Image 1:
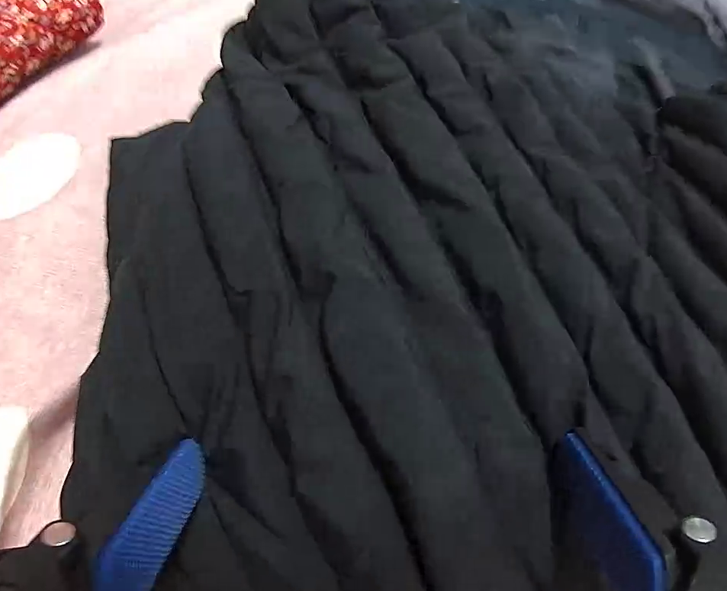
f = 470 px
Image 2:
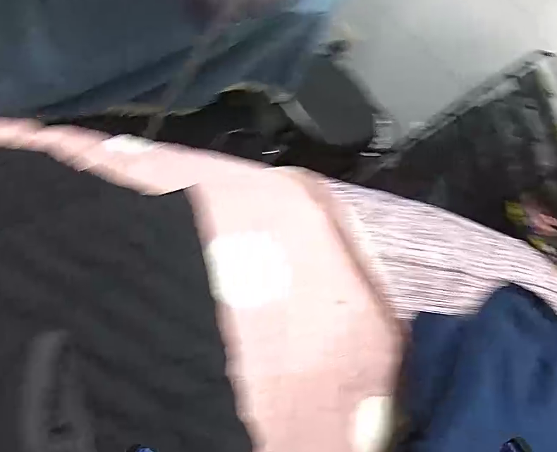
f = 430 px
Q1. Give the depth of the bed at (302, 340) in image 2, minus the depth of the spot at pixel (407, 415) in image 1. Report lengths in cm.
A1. 25.7 cm

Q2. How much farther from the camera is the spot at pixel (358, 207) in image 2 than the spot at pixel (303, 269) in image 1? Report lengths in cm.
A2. 36.7 cm

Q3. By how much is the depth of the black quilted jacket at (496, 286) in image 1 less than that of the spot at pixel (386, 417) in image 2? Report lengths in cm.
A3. 24.1 cm

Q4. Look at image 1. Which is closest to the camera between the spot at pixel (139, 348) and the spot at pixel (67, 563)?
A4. the spot at pixel (67, 563)

